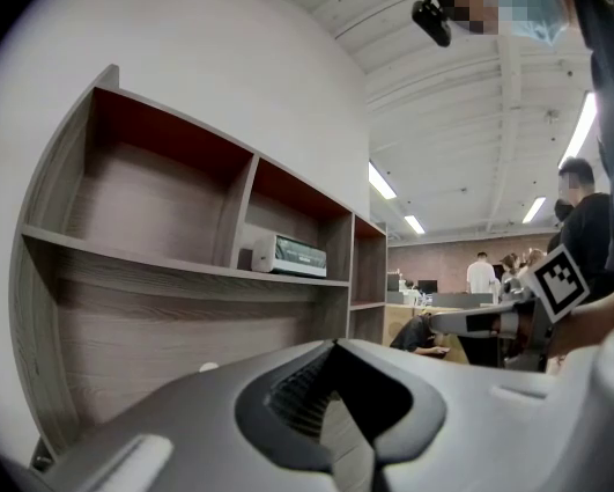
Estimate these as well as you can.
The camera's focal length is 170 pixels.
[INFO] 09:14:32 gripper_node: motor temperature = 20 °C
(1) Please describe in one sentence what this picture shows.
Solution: A wide-angle view over a gripper shows a wooden shelving unit holding a white box-like item against a pale wall, with several people in an office-like room to the right.
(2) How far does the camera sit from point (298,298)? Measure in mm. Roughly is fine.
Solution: 483
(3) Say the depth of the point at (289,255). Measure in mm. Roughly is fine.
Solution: 358
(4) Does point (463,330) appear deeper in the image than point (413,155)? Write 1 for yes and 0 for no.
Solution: 0
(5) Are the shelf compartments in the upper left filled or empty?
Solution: The large upper-left compartment of the shelving unit is empty.
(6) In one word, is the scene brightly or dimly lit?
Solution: Brightly
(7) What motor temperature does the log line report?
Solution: 20 °C
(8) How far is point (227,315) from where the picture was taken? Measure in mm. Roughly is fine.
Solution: 349
